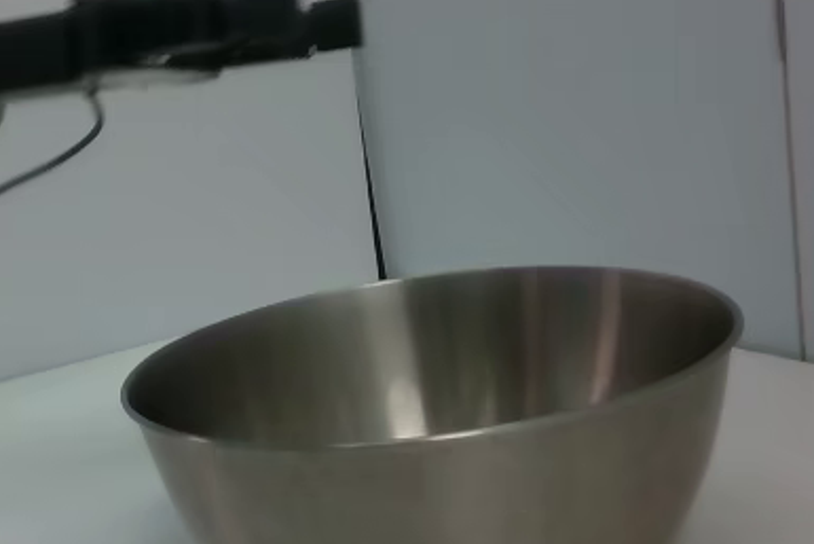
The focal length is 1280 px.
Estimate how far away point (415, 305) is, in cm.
58.5
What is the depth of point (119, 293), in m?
0.926
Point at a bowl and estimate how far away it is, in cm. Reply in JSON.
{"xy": [445, 445], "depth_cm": 38.9}
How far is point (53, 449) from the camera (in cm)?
75.3
